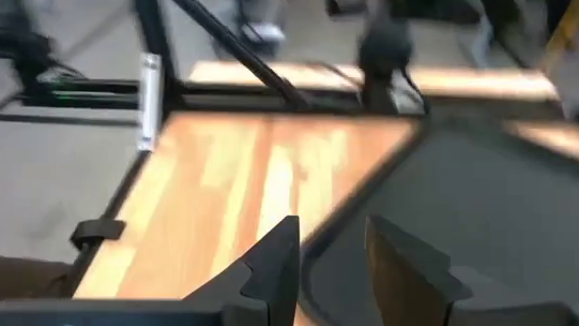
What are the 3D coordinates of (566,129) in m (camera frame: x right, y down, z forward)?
(0.457, -0.056, 0.559)

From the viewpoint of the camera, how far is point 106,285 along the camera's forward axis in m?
0.38

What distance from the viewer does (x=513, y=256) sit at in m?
0.38

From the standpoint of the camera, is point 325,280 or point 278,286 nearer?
point 278,286

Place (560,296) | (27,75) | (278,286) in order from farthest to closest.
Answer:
(27,75) > (560,296) > (278,286)

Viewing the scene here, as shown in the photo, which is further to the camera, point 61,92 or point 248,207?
point 61,92

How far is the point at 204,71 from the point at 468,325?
72.1 centimetres

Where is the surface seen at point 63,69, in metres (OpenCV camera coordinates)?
(-0.412, -0.171, 0.641)

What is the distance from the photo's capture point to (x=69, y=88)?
2.111 ft

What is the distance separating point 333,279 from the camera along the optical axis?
1.217ft

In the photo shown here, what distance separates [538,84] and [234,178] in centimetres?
59.0

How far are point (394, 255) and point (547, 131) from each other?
24.56 inches

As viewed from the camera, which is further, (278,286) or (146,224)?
(146,224)

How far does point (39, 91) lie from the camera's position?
61.9cm

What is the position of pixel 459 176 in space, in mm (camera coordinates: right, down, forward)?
(240, 19, 482)

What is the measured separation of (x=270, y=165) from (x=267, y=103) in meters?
0.15

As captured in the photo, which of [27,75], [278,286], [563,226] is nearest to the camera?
[278,286]

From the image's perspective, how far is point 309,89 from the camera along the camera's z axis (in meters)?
0.63

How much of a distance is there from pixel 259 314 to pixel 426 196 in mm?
445

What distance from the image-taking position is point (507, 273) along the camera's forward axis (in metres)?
0.37

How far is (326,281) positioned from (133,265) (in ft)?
0.72

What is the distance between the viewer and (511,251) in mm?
389

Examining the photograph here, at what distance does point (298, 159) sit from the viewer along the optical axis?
1.708 feet
